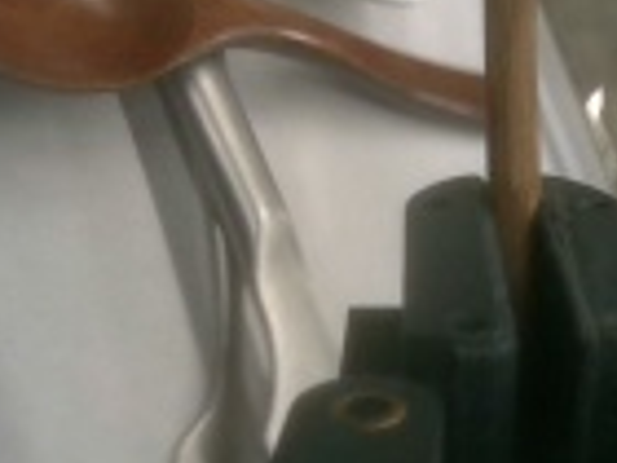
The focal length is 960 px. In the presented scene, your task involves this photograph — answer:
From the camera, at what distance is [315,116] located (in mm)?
202

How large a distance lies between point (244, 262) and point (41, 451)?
0.043 m

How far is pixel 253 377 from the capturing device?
0.523 feet

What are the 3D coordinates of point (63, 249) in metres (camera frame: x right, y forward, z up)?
(-0.038, 0.156, -0.003)

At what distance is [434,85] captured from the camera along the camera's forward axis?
21.8 centimetres

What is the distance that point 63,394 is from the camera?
0.149 meters

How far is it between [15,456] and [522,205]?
0.278 ft

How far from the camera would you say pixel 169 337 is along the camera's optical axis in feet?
0.535

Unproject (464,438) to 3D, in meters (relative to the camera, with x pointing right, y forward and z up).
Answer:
(0.012, 0.074, -0.016)

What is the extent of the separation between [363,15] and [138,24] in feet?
0.290

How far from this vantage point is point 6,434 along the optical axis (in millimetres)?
142

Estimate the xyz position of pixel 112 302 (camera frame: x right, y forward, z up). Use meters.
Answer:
(-0.031, 0.158, -0.011)

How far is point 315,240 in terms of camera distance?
192 mm

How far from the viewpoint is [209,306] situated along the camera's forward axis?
16.8 cm

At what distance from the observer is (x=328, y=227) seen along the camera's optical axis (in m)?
0.195

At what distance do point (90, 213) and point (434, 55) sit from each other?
0.109 metres

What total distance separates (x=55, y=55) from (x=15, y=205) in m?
0.030
